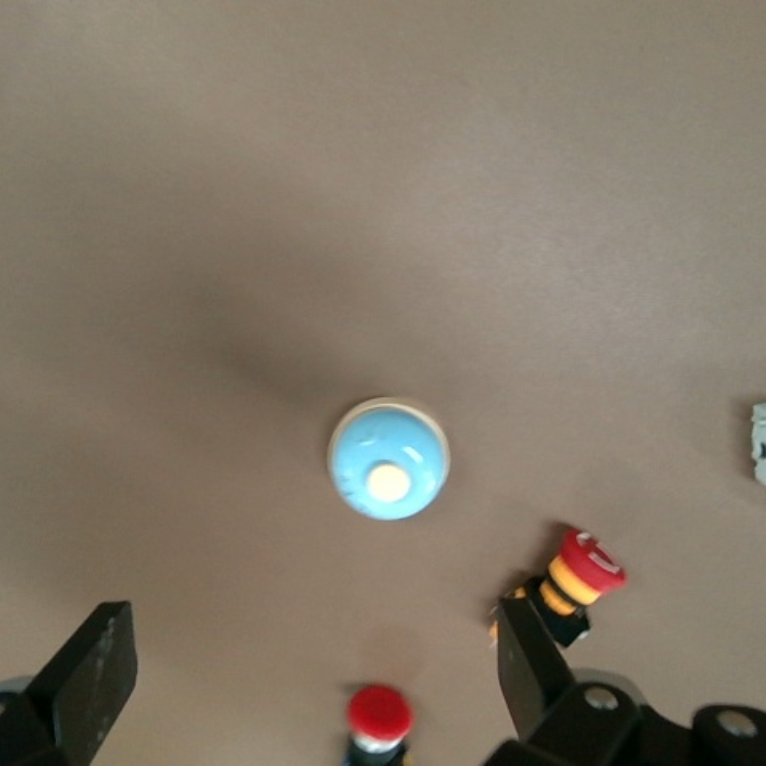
Prompt: If a cloth is pulled across the picture starting from the right edge, which gets covered first: the red-and-yellow stop button @ <580, 570> or the small red button @ <379, 714>?
Response: The red-and-yellow stop button.

Prompt: For someone standing across from the camera and looking straight back at it, is the small red button @ <379, 714> to the right or left of the red-and-yellow stop button @ <580, 570>?
Response: Right.

Prompt: A horizontal line sweeps up the photo from the bottom edge. Which of the red-and-yellow stop button @ <580, 570> or the small red button @ <379, 714> does it touch first?
Response: The small red button.

